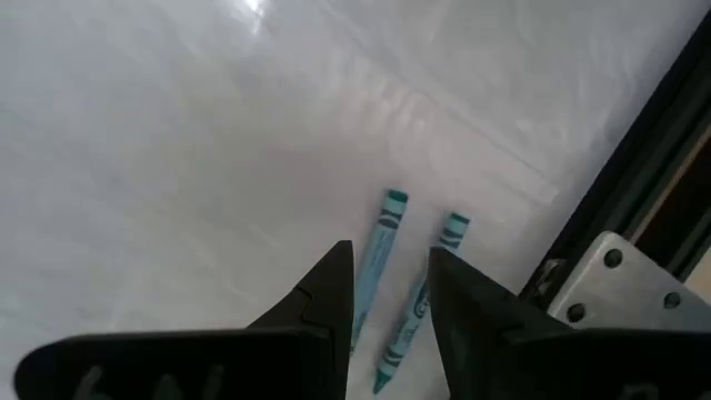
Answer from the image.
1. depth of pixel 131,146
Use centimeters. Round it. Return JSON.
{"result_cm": 12}
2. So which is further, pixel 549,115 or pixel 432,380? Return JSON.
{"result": "pixel 432,380"}
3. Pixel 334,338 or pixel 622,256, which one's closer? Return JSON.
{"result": "pixel 334,338"}
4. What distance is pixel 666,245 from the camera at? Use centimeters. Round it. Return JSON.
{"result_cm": 18}
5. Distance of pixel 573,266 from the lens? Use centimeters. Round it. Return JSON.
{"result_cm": 17}
